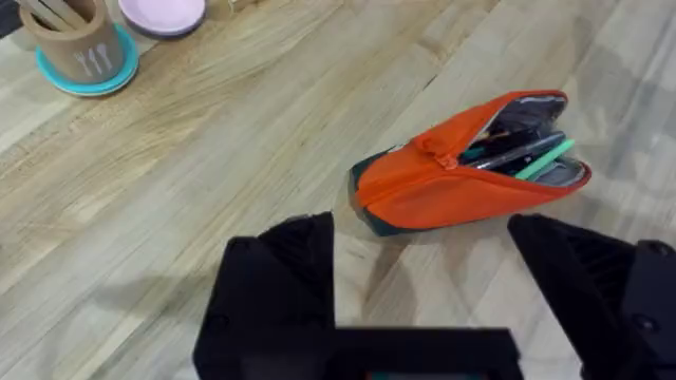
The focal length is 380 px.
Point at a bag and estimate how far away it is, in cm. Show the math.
Pixel: (420, 193)
Edge pixels: (451, 117), (483, 217)
Size in pixels = sqrt((483 - 451)^2 + (217 - 117)^2) = 105 px
True size: about 9.5 cm
Depth = focal length * true size / size in pixels = 380 * 9.5 / 105 = 34.4 cm
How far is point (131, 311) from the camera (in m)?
0.31
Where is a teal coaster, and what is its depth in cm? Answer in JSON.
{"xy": [95, 89], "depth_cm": 33.8}
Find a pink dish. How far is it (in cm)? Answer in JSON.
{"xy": [167, 17], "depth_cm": 37.9}
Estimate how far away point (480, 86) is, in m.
0.47
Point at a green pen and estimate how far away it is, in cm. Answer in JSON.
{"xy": [550, 156], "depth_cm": 39.4}
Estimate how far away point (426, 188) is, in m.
0.32
